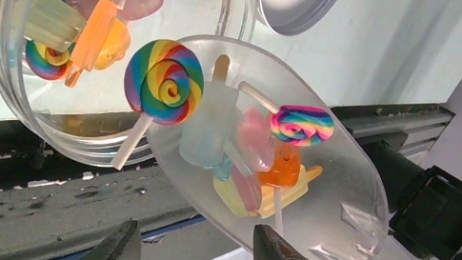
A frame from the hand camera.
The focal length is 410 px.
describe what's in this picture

A tilted clear container holds colorful toy lollipops and popsicles, with another clear container of similar items beside it and dark gripper tips at the bottom edge.

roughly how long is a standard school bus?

About 11 to 12 meters

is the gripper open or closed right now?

It looks open, with the two dark fingertips apart at the bottom edge.

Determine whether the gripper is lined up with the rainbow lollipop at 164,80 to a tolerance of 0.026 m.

No

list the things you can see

Rainbow lollipops, popsicle-shaped pieces in several colors, an orange gummy-bear-like piece, clear containers, part of a round silvery object and dark gripper tips.

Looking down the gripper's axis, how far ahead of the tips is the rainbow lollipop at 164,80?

0.024 m

